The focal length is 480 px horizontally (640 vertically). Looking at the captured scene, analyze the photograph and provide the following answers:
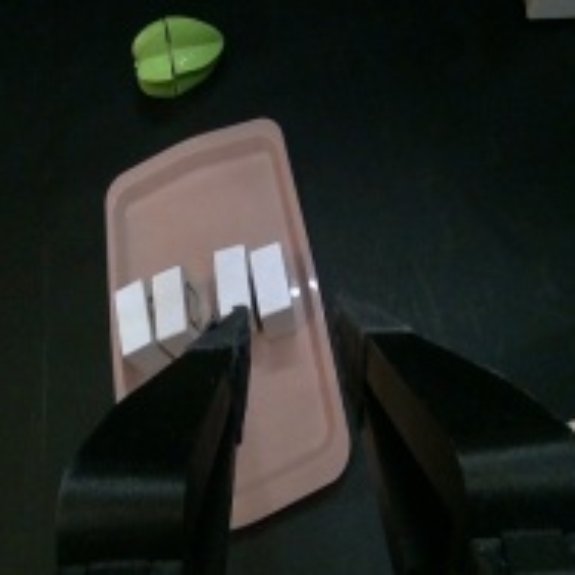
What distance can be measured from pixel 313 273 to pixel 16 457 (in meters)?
0.209

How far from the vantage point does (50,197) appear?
0.368 metres

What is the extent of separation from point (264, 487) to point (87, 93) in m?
0.291

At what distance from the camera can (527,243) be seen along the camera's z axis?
291 millimetres

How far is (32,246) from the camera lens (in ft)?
1.163

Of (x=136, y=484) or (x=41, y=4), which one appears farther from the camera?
(x=41, y=4)

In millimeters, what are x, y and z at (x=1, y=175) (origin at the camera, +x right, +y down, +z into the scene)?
(-237, -69, 385)

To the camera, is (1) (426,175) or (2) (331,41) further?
(2) (331,41)

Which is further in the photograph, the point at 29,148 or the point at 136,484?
the point at 29,148

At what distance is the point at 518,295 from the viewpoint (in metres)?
0.281

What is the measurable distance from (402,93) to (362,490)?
207 mm

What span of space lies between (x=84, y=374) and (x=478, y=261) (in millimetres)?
255

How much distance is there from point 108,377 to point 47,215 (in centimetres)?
12.2

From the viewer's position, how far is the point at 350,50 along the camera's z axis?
36.5cm

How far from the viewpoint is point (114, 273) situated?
1.075 ft

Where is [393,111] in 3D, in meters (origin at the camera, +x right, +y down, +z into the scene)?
(0.075, -0.094, 0.340)

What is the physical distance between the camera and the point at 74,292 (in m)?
0.334

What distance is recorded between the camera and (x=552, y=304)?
0.276 metres

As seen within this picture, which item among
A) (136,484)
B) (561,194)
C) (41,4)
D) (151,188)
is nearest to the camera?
(136,484)

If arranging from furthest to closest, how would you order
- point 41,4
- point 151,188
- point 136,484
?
point 41,4, point 151,188, point 136,484

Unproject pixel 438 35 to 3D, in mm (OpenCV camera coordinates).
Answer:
(113, -141, 357)

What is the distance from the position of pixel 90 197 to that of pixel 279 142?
0.490 feet

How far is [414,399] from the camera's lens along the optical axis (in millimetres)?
90
